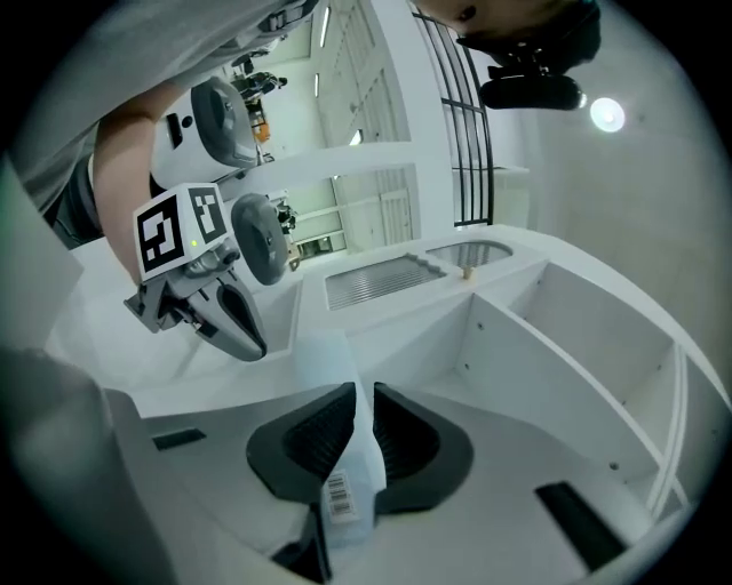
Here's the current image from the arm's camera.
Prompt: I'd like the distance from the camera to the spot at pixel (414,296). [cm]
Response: The camera is 28.5 centimeters from the spot at pixel (414,296).

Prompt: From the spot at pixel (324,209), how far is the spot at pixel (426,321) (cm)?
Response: About 629.9 centimeters apart.

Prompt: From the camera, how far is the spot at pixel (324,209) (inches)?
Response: Approximately 218.4 inches.

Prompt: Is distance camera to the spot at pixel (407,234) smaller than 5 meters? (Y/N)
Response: Y

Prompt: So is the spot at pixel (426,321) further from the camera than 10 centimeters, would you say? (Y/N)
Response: Y

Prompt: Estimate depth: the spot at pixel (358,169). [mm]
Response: I'd say 1307 millimeters.

